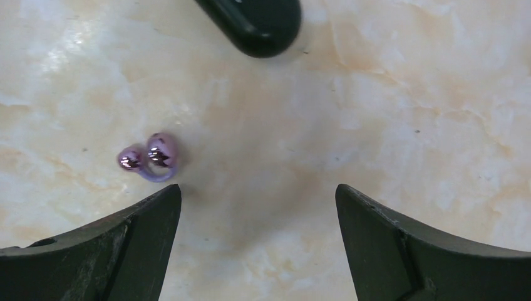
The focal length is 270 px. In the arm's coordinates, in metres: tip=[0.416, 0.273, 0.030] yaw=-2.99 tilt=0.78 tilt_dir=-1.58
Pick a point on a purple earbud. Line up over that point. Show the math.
Purple earbud: pixel (161, 143)
Where the gripper would land: (255, 185)
Offset right in the picture ~ -0.050 m
Offset up in the picture ~ 0.026 m
Picture right, in the arm's axes = (cos(yaw), sin(yaw)) = (cos(-2.99), sin(-2.99)) = (-0.989, -0.151)
Picture up, in the arm's axes = (-sin(yaw), cos(yaw)) = (0.151, -0.989)
Move = offset right * picture right + offset up * picture up = -0.050 * (-0.989, -0.151) + 0.026 * (0.151, -0.989) = (0.053, -0.018) m
Goal = tip + move = (0.416, 0.273) + (0.053, -0.018) = (0.469, 0.255) m
Length of the move = sqrt(0.053**2 + (-0.018)**2) = 0.056 m
Lined up to begin with (within 0.02 m)? 0.056 >= 0.02, so no
